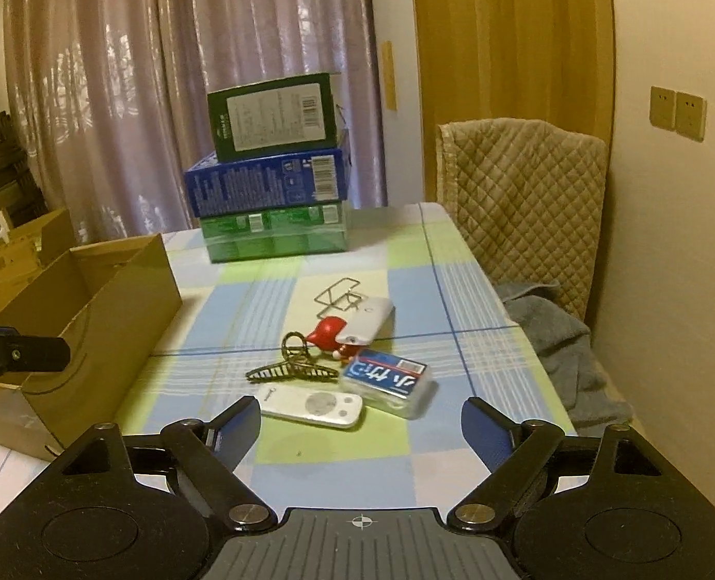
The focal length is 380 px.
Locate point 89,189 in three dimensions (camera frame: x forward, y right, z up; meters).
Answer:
(1.571, -1.351, 0.528)

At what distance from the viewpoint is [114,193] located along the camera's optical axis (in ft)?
5.277

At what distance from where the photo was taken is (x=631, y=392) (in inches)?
31.32

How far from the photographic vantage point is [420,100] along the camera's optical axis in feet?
2.452

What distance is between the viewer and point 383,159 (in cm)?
159.0

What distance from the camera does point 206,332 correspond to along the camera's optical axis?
52.9cm

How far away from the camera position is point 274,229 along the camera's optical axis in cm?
66.6

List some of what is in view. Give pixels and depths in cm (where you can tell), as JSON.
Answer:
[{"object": "red figurine", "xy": [329, 334], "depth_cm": 44.4}, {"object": "white remote control", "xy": [311, 406], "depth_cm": 37.7}, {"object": "wire clip", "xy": [337, 292]}, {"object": "blue label", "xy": [388, 380], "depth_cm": 37.6}]

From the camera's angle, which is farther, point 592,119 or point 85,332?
point 592,119

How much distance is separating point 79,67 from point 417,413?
1997 millimetres

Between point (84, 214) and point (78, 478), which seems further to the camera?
point (84, 214)

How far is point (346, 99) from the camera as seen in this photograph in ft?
4.923

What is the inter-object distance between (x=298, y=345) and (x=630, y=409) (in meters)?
0.688

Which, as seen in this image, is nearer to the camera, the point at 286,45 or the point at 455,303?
the point at 455,303

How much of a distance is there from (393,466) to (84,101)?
77.51 inches

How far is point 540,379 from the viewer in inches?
15.34

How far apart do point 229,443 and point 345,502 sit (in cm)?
24.2

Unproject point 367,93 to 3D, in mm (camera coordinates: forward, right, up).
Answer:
(1453, 41, 812)
